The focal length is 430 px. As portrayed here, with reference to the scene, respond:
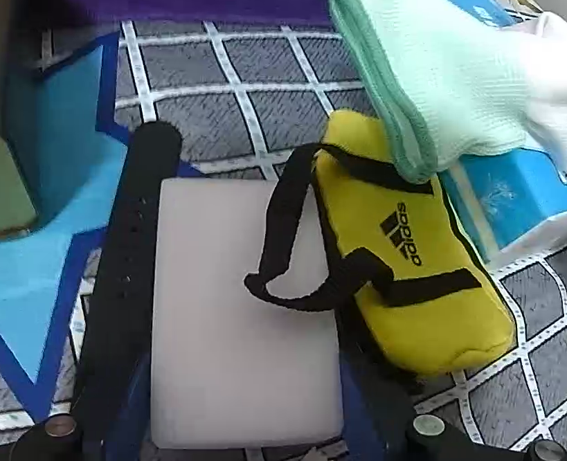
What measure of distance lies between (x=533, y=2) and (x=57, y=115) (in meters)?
0.553

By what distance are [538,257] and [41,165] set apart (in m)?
0.235

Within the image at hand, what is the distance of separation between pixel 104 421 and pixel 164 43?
0.177 m

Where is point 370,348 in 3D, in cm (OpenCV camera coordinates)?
(2.6, 3.4, 11.9)

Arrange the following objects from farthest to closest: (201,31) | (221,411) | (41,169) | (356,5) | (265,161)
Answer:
1. (201,31)
2. (265,161)
3. (41,169)
4. (356,5)
5. (221,411)

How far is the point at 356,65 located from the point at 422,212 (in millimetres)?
58

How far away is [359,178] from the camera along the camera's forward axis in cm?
15.1

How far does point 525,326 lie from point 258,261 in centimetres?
13.5

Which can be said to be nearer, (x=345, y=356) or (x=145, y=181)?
(x=345, y=356)

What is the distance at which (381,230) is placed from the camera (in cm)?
14.3

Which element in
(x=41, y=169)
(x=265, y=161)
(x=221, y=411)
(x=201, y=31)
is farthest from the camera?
(x=201, y=31)

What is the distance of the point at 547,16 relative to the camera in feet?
0.385

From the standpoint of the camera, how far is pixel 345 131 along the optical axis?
0.521 ft

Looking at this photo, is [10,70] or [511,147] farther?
[511,147]

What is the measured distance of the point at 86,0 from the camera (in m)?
0.171

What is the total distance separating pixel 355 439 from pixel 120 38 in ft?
0.648

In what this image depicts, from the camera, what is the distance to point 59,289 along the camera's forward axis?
129 mm

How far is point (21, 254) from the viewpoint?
13.0cm

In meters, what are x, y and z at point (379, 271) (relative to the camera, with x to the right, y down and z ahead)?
(0.029, 0.012, 0.123)

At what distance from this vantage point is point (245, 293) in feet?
0.372

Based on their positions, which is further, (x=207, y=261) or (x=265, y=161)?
(x=265, y=161)

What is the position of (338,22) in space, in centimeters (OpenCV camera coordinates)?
(2.0, -7.0, 13.0)

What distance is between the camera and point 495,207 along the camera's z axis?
158mm
